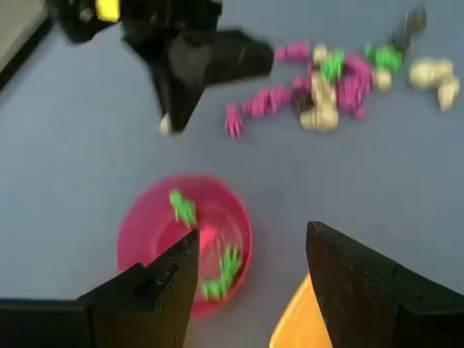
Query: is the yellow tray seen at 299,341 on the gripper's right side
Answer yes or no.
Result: yes
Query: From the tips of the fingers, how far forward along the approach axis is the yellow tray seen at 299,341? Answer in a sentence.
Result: Projected onto the approach axis, the distance from the fingertips to the yellow tray seen at 299,341 comes to 3.3in.
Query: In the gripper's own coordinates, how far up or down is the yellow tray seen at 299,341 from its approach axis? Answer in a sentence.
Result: The up/down move of the end effector in its own frame that lines it up with the yellow tray seen at 299,341 is 5.2in down.
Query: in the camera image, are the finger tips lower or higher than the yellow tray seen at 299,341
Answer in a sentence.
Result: The finger tips are higher in the camera image.
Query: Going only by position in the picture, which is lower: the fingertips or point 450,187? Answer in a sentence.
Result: In the picture, the fingertips appear lower than point 450,187.
